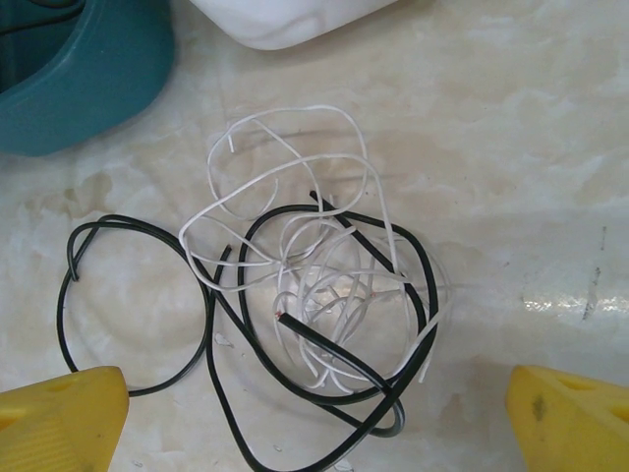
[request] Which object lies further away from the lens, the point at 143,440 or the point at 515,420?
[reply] the point at 143,440
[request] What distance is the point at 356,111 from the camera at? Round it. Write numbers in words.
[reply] nineteen centimetres
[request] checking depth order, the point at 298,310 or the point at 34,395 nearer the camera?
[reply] the point at 34,395
